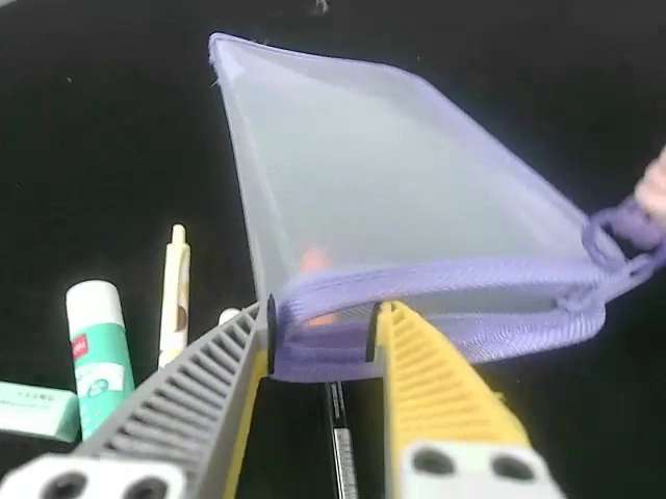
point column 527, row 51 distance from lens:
0.36 m
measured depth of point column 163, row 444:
0.08 m
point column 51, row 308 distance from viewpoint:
0.23 m
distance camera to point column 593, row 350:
0.21 m
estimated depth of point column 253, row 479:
0.18 m
